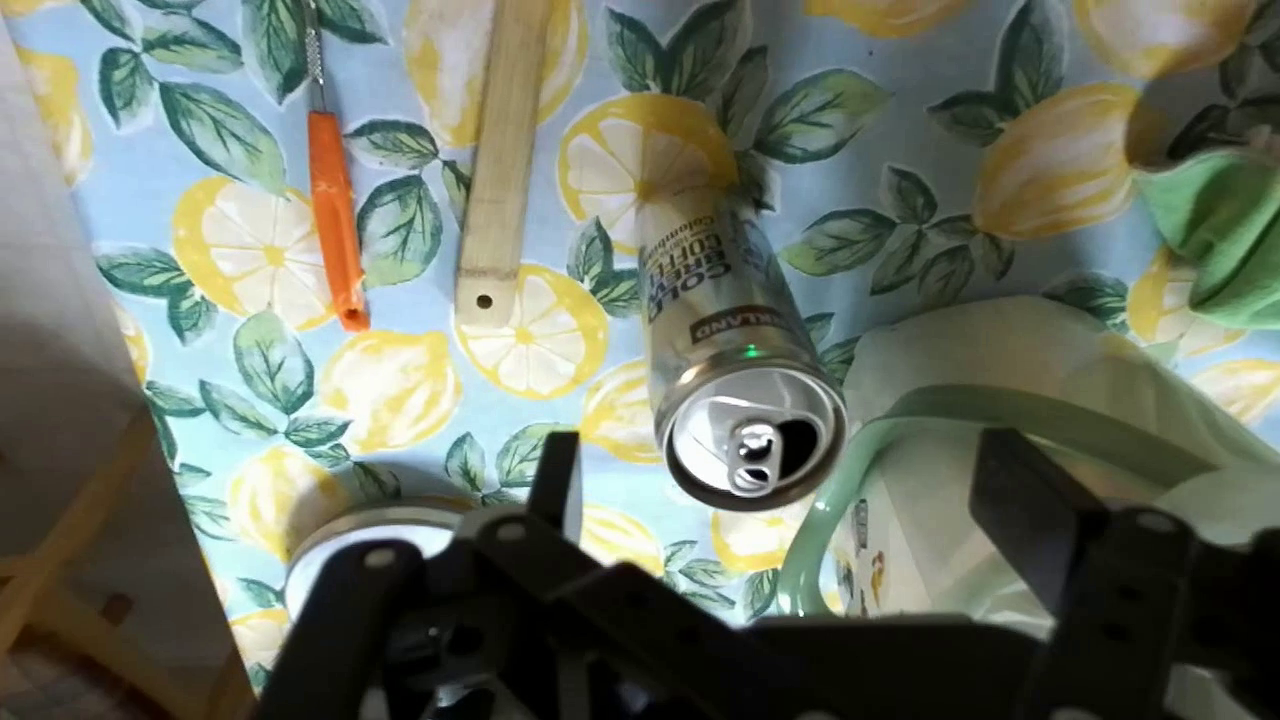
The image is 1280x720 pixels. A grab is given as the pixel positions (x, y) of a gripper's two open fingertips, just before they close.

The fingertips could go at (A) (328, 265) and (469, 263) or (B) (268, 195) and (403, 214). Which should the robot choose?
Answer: B

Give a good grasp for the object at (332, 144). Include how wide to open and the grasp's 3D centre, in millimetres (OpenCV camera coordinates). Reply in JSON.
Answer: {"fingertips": [[296, 225], [384, 230]], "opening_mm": 37, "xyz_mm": [-134, -61, 323]}

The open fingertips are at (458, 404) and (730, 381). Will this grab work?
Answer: No

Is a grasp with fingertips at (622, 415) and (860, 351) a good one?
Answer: Yes

